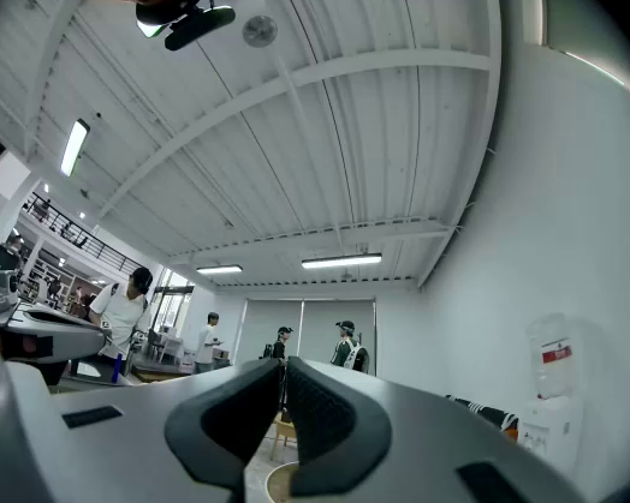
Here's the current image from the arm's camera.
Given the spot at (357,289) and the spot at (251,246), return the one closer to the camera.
The spot at (251,246).
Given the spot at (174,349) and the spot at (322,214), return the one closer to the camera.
The spot at (322,214).
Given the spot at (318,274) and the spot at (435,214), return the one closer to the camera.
The spot at (435,214).
